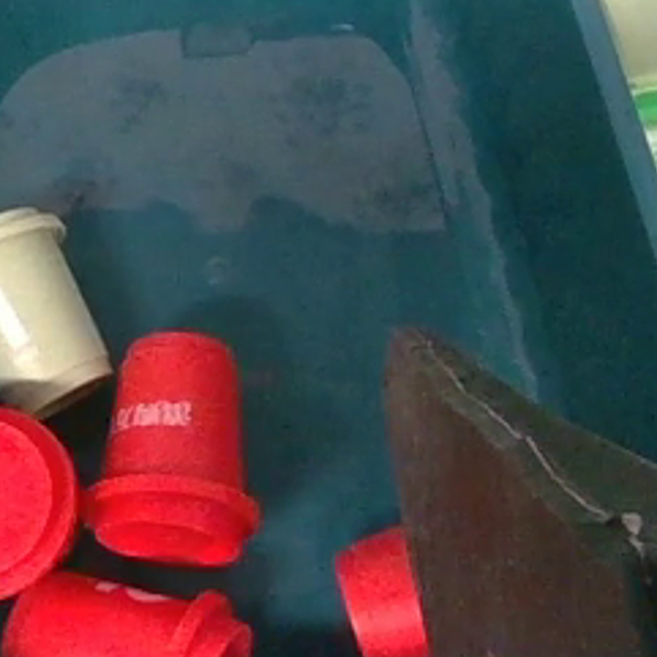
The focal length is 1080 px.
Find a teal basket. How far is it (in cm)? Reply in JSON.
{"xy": [598, 257], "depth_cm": 21.4}
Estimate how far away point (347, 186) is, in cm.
26.9
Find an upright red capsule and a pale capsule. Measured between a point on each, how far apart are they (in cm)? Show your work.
Upright red capsule: pixel (173, 440), depth ≈ 21.8 cm
Pale capsule: pixel (12, 312), depth ≈ 23.4 cm
Offset in the image plane ≈ 4.3 cm
Depth offset = 23.4 - 21.8 = 1.6 cm
Straight-line distance = √(offset in the image plane² + depth offset²) = √(4.3² + 1.6²) = 4.6 cm
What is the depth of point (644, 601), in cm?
6.9
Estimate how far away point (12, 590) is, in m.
0.203
